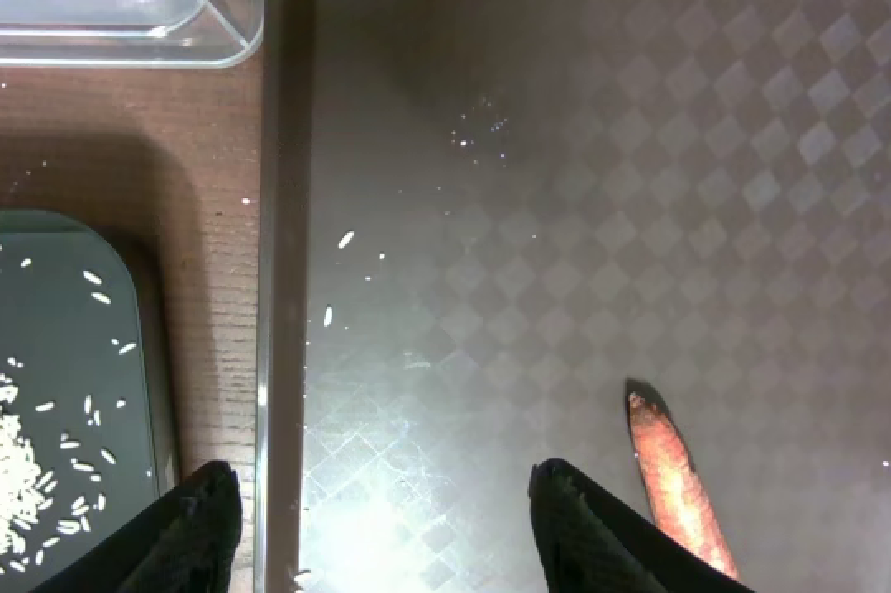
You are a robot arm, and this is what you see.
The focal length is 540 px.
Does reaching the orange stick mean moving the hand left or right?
right

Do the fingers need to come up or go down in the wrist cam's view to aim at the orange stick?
down

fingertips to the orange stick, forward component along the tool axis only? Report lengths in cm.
about 7.3cm

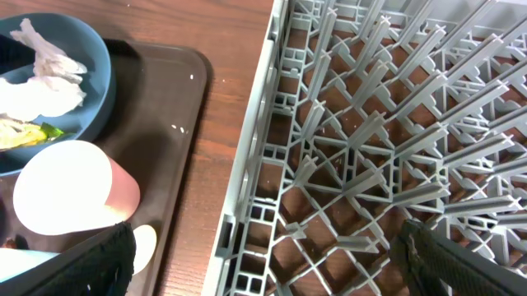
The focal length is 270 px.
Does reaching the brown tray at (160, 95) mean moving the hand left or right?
left

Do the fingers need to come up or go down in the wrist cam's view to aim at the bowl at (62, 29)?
up

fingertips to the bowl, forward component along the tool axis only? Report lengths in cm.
about 28.0cm

